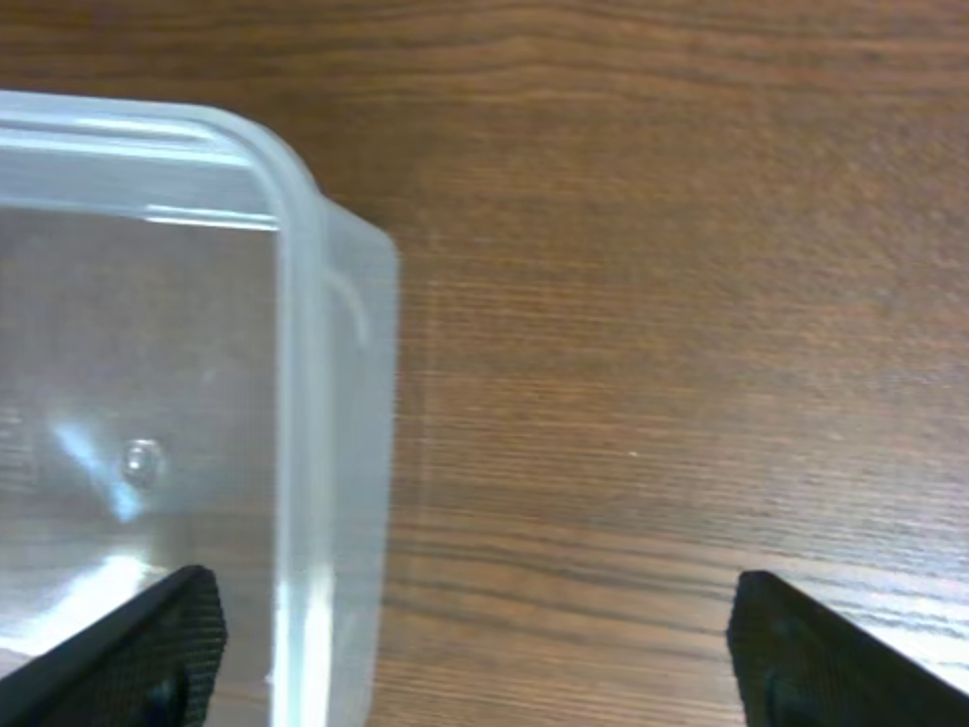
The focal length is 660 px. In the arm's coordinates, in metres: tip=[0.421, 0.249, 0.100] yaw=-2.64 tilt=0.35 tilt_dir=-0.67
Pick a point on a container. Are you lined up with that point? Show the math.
Container: pixel (114, 295)
Where the gripper would land: (519, 437)
Offset right in the picture ≈ -0.136 m
Offset up in the picture ≈ 0.043 m
Picture right, in the arm's axes = (cos(yaw), sin(yaw)) = (cos(-2.64), sin(-2.64)) = (-0.877, -0.481)
Picture up, in the arm's axes = (-sin(yaw), cos(yaw)) = (0.481, -0.877)
Move = offset right × picture right + offset up × picture up = -0.136 × (-0.877, -0.481) + 0.043 × (0.481, -0.877) = (0.140, 0.028) m
Target = tip + move = (0.421, 0.249) + (0.140, 0.028) = (0.561, 0.277) m
Length of the move = √(0.140² + 0.028²) = 0.143 m
Lined up (within 0.02 m)? 0.143 ≥ 0.02, so no
